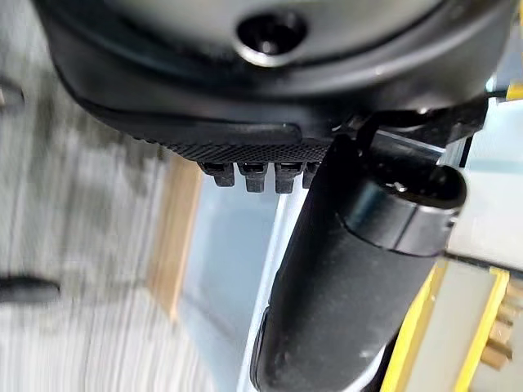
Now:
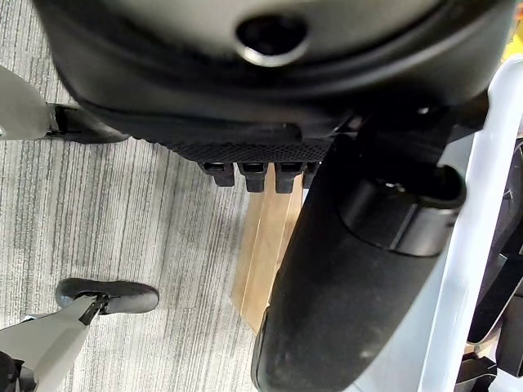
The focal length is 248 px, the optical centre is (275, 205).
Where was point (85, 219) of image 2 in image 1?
out of view
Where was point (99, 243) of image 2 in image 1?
out of view
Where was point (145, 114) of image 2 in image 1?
on the gripper
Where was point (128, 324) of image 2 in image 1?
[28, 321]
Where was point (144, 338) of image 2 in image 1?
[48, 334]
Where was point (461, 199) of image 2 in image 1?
on the gripper
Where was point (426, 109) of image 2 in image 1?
on the gripper
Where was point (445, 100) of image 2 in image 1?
on the gripper
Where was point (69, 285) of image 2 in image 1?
out of view
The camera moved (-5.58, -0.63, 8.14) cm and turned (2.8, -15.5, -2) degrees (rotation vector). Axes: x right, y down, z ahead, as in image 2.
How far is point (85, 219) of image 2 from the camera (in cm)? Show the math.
In image 1: out of view, so can't triangulate
Depth by eye ≈ 51.3 cm
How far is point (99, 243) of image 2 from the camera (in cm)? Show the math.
In image 1: out of view, so can't triangulate
Depth by eye ≈ 53.0 cm
